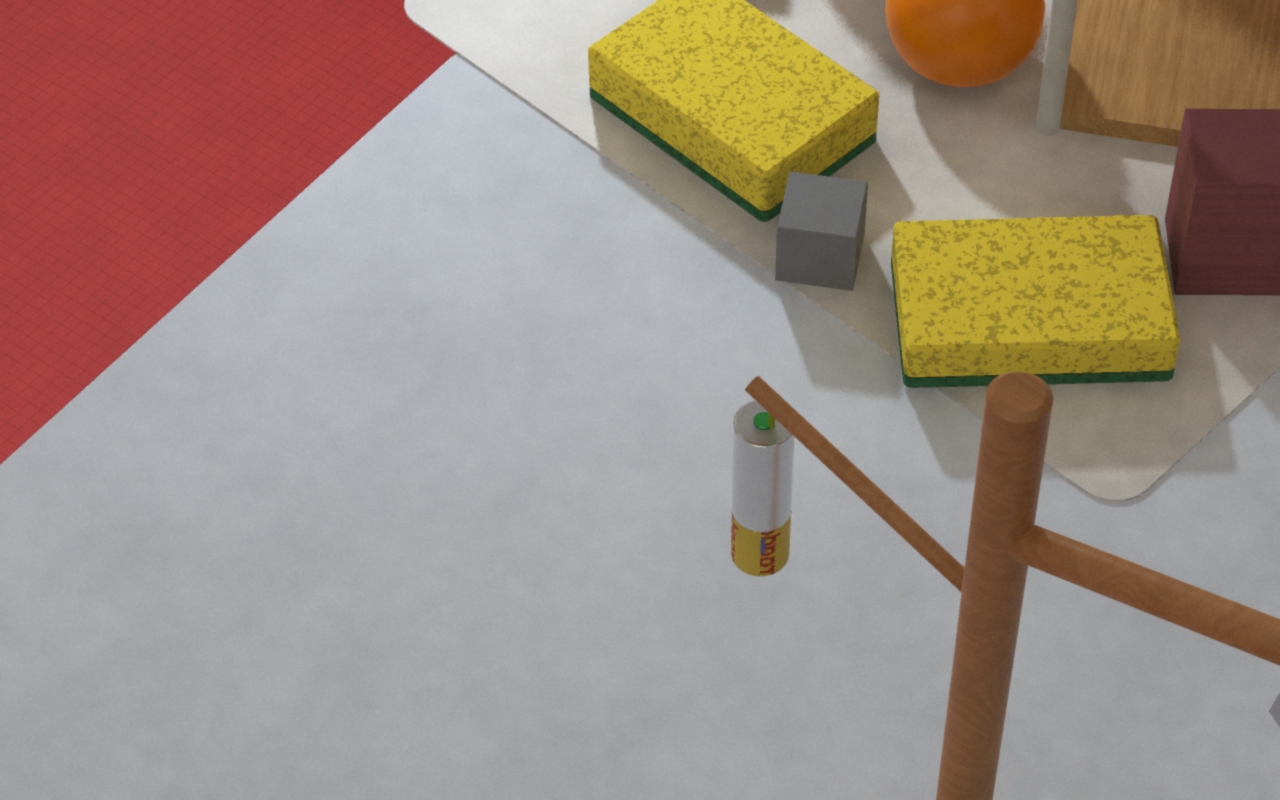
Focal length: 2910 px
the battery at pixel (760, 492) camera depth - 86.8 centimeters.
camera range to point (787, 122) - 125.9 centimeters.
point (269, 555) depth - 115.5 centimeters.
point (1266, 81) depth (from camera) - 130.1 centimeters.
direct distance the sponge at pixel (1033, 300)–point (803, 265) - 10.0 centimeters.
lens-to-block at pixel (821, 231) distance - 121.5 centimeters.
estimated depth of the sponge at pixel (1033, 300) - 119.9 centimeters.
